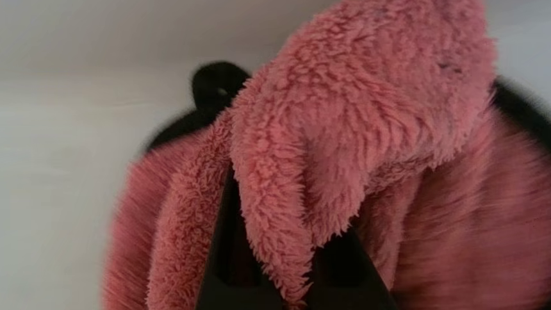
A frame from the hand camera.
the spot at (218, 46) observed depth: 162 millimetres
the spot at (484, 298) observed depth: 136 millimetres
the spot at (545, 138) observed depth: 148 millimetres
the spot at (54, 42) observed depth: 158 millimetres
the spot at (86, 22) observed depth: 154 millimetres
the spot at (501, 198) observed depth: 142 millimetres
